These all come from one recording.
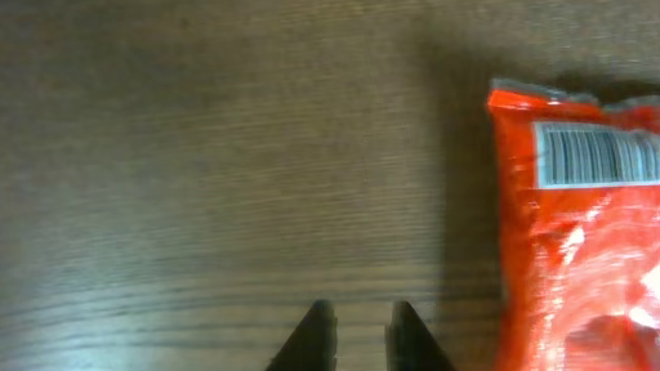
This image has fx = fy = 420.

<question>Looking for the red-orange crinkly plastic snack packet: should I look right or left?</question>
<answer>right</answer>
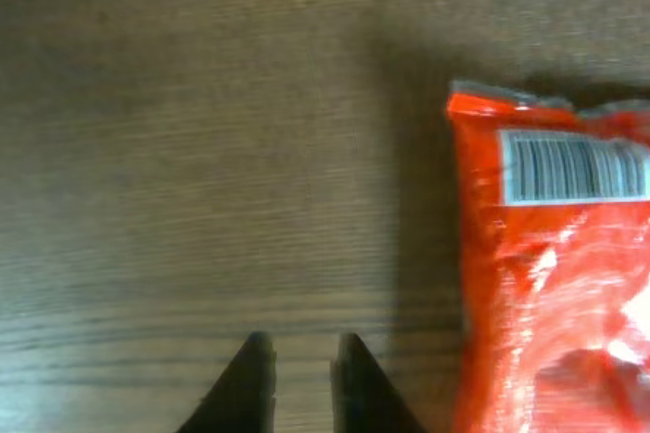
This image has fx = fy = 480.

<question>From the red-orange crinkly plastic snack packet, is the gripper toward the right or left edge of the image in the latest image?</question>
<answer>left</answer>
